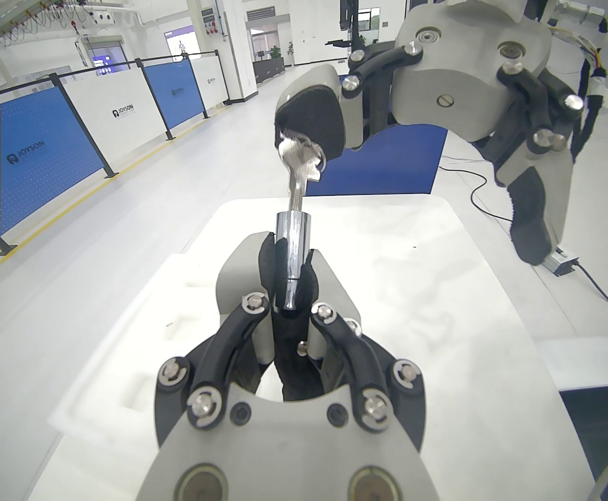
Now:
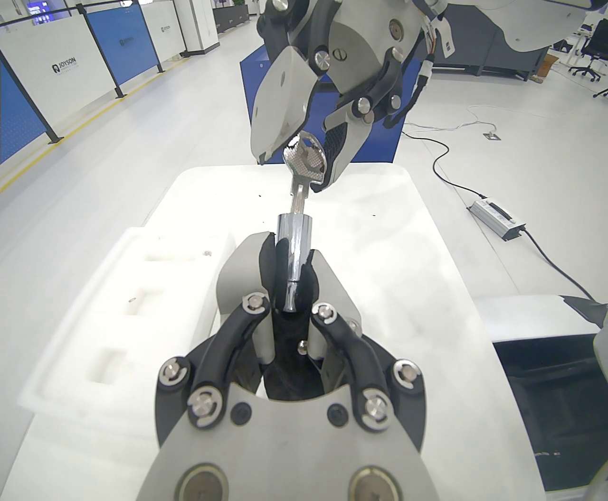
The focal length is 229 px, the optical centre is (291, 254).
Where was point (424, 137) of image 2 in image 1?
[459, 169]
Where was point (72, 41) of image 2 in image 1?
[131, 91]
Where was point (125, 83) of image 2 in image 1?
[175, 127]
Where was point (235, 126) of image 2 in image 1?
[270, 163]
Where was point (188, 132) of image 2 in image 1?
[227, 169]
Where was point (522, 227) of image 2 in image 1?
[575, 261]
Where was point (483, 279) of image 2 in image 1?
[536, 318]
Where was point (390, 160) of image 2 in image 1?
[428, 191]
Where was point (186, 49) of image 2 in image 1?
[228, 98]
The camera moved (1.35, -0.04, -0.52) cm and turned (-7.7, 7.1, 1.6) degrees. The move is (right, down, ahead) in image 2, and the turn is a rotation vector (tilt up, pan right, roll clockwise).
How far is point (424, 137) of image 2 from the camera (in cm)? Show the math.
Same point in image 1: (459, 169)
Lens distortion: too large to triangulate
Estimated depth ≈ 194.8 cm
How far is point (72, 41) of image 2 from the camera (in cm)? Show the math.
Same point in image 1: (131, 91)
Lens distortion: too large to triangulate
Estimated depth ≈ 241.5 cm
